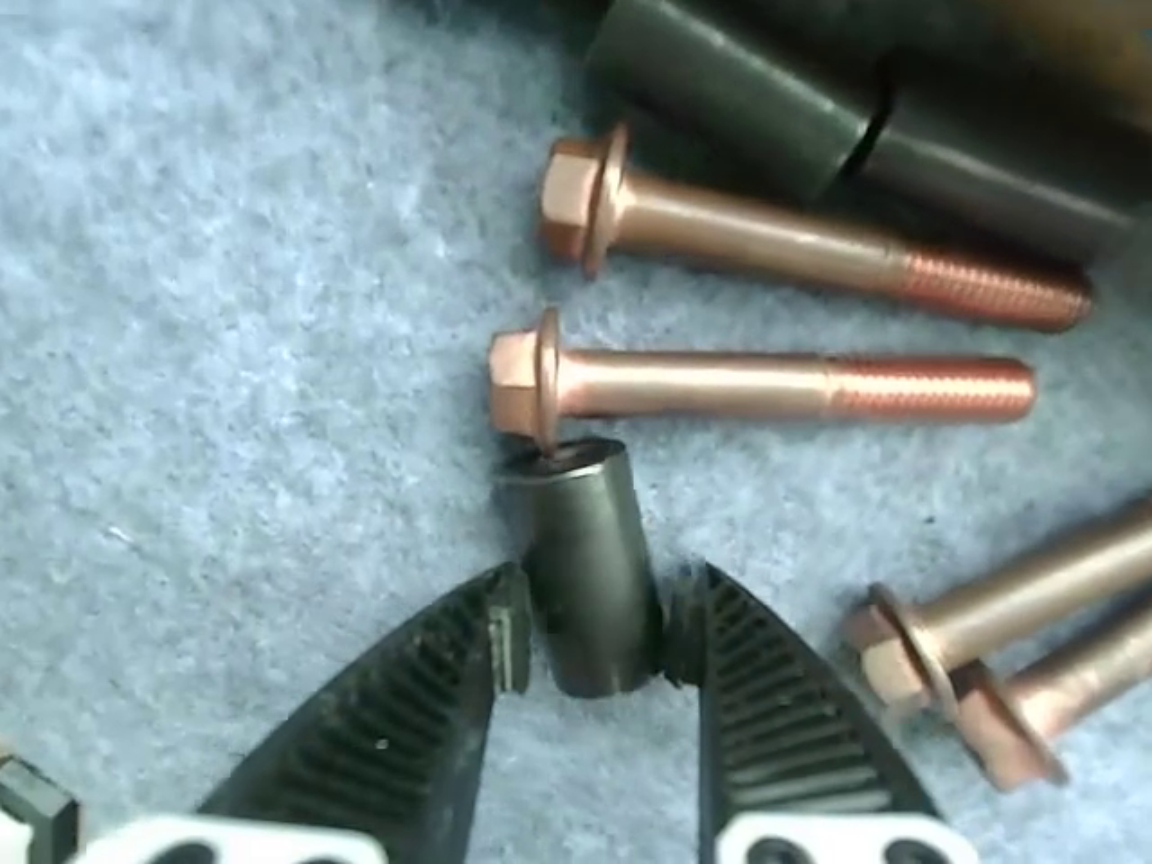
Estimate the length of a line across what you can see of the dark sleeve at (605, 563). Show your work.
Physical span ≈ 1.6 cm
Endpoints: (530, 581), (648, 554)
Apparent span = √((648 - 530)² + (581 - 554)²) = 121 px
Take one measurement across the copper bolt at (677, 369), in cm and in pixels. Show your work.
Physical span ≈ 6.6 cm
Endpoints: (490, 378), (968, 356)
Apparent span = √((968 - 490)² + (378 - 356)²) = 479 px
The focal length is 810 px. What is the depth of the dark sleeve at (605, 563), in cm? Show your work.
Depth = focal length × physical span / apparent span = 810 × 1.6 / 121 = 10.7 cm
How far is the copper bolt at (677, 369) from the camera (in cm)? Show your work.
Depth = focal length × physical span / apparent span = 810 × 6.6 / 479 = 11.2 cm
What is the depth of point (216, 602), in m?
0.129
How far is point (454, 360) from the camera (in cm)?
11.9
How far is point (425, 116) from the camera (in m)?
0.112
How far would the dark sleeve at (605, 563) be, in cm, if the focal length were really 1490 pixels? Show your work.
Depth = focal length × physical span / apparent span = 1490 × 1.6 / 121 = 19.7 cm
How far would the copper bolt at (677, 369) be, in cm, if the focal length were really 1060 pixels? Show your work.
Depth = focal length × physical span / apparent span = 1060 × 6.6 / 479 = 14.6 cm
